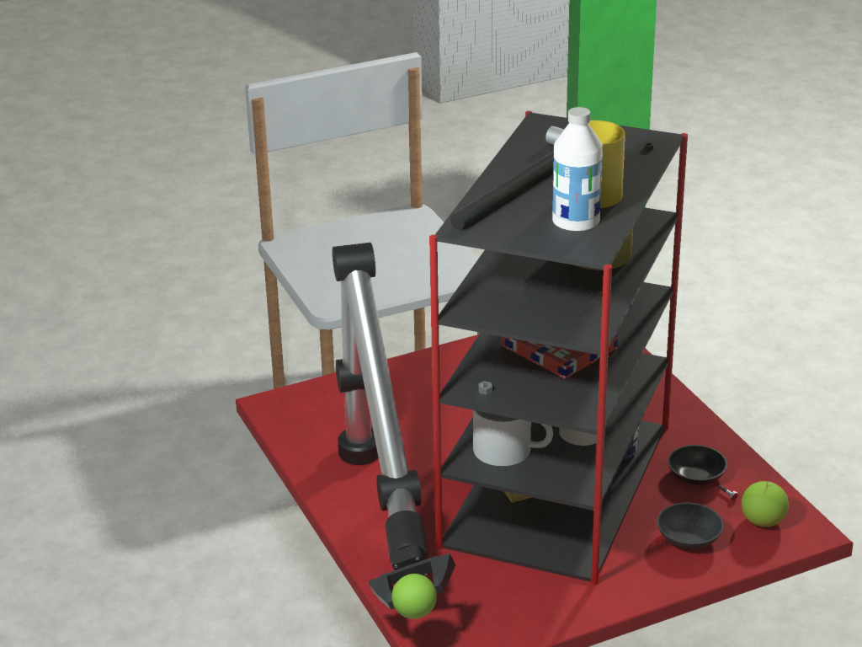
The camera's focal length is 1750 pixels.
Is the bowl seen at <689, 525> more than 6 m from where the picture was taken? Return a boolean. false
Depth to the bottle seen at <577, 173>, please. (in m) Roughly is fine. ~2.4 m
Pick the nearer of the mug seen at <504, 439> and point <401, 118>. the mug seen at <504, 439>
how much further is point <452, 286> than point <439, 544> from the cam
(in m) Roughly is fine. ~1.2 m
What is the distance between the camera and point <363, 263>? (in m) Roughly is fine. ~2.7 m
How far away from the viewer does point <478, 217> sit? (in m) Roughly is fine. ~2.5 m
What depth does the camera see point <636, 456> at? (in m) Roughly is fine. ~2.9 m
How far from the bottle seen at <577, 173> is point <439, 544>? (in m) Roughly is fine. ~0.7 m
